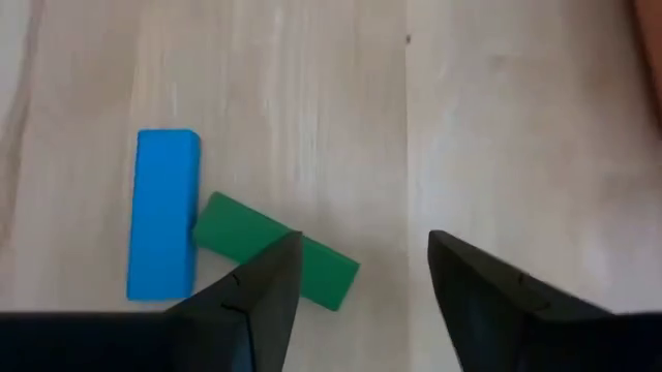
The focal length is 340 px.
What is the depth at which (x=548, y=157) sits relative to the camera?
0.595 feet

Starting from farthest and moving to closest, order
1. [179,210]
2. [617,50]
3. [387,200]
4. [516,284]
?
[617,50] > [387,200] > [179,210] > [516,284]

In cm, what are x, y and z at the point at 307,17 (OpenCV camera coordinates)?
(-1.4, -9.1, 17.7)

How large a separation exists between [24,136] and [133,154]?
0.163 feet

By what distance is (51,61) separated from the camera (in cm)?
16.1

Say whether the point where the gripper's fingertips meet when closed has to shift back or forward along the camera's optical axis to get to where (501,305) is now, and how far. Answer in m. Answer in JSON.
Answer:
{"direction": "back", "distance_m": 0.043}

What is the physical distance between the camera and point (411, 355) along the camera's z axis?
16.0cm

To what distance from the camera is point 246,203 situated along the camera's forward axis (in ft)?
0.531

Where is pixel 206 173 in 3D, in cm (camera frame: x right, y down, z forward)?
(-6.1, -0.7, 16.2)

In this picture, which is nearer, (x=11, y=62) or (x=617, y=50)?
(x=11, y=62)

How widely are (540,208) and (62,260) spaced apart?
9.25 inches

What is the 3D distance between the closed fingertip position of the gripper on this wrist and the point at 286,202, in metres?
0.065

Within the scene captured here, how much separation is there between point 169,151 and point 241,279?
0.100m

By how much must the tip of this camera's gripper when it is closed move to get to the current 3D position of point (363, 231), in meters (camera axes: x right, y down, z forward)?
(0.004, 0.003, 0.057)

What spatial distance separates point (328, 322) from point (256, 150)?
0.296 feet

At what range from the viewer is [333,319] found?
0.159 meters

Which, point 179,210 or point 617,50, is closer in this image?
point 179,210

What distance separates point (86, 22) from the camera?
16.5 centimetres

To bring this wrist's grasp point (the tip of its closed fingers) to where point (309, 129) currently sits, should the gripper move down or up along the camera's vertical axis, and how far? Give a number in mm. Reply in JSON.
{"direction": "up", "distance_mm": 48}

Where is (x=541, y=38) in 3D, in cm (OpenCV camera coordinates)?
(11.9, -8.5, 19.0)

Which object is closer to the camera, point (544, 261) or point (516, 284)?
point (516, 284)

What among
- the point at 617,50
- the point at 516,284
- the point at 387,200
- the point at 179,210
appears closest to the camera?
the point at 516,284

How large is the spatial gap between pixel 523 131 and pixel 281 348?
169mm

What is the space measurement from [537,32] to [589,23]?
0.034 meters

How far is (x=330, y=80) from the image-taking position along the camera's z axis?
0.174 meters

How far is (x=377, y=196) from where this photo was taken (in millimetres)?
169

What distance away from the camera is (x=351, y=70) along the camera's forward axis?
0.578 feet
